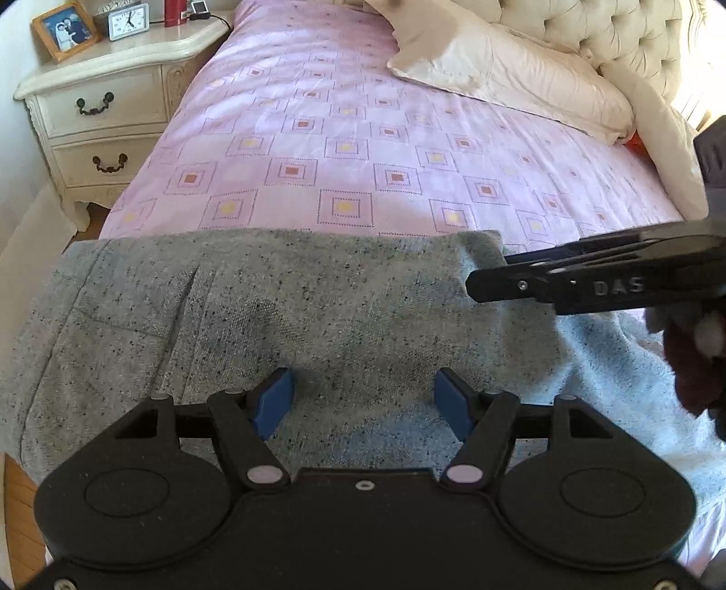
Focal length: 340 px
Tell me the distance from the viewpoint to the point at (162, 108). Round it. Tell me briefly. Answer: I'd estimate 54 cm.
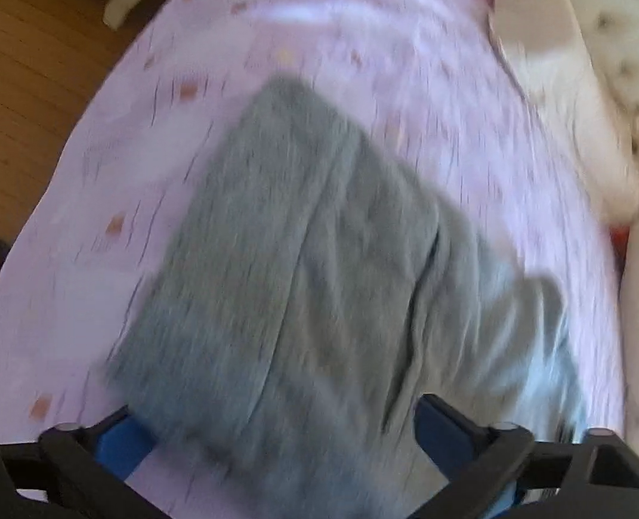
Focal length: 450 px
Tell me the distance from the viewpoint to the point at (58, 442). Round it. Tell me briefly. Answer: I'd estimate 8 cm.
